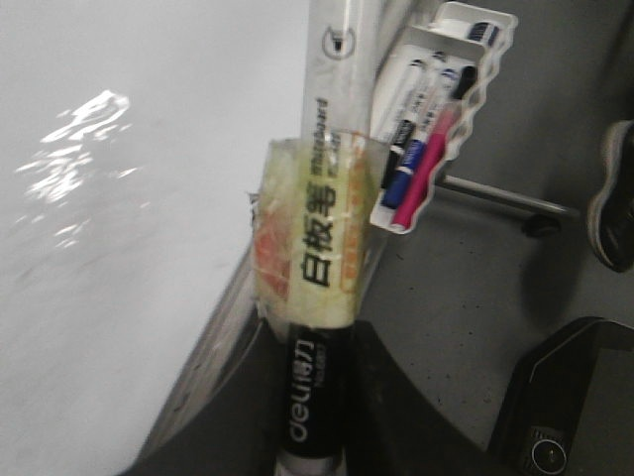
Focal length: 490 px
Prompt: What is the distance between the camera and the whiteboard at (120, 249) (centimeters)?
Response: I'd estimate 21.1 cm.

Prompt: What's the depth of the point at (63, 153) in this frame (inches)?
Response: About 7.8 in.

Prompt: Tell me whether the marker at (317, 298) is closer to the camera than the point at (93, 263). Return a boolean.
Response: true

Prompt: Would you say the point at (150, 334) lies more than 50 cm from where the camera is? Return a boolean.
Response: false

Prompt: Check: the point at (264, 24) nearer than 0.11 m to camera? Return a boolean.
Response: false

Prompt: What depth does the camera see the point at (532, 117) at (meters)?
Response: The depth is 1.236 m.

